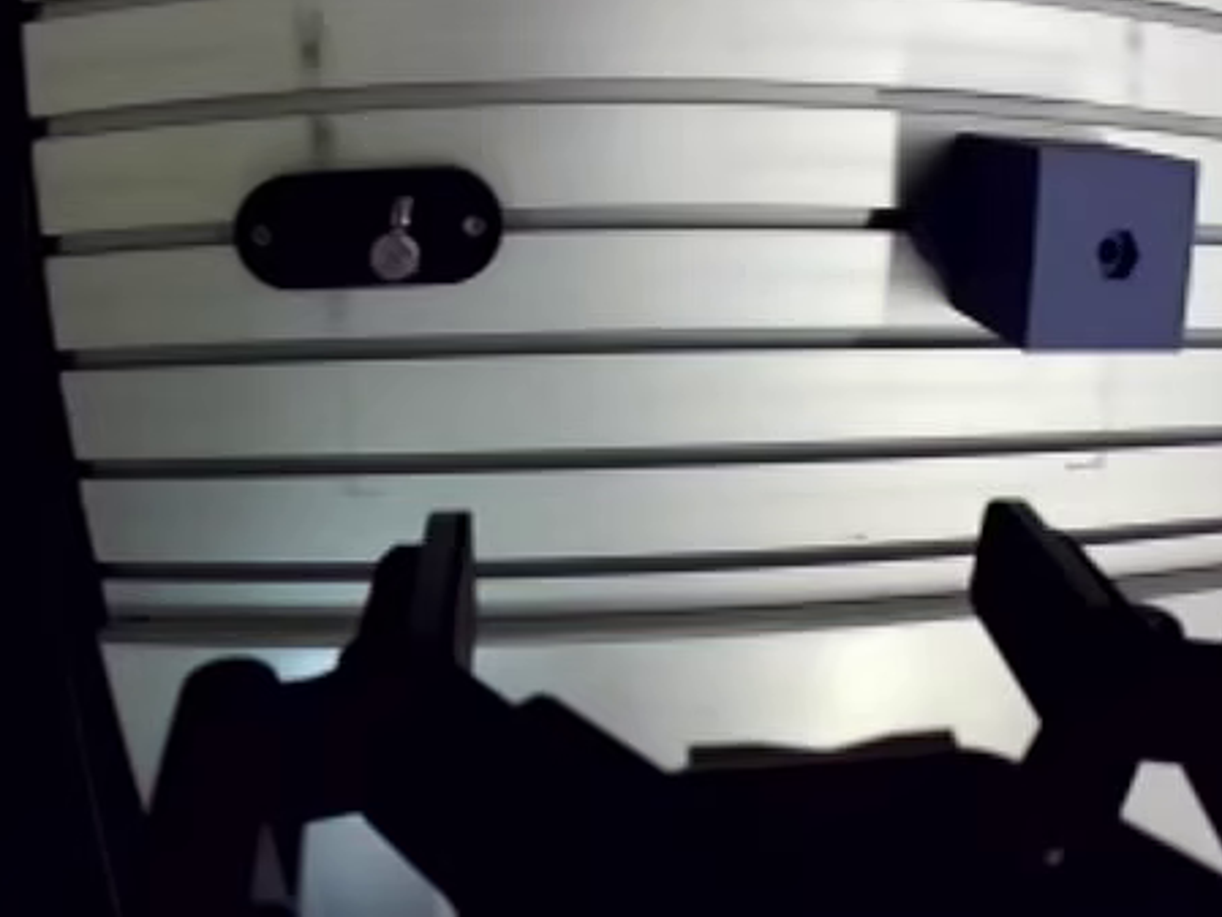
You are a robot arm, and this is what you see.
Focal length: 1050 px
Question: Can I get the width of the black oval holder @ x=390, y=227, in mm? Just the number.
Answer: 44

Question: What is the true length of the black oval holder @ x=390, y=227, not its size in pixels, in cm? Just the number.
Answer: 10.4

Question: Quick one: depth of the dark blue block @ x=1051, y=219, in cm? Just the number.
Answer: 33.5

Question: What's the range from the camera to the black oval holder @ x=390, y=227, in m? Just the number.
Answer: 0.390

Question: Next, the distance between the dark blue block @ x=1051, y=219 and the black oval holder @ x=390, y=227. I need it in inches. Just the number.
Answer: 9.6

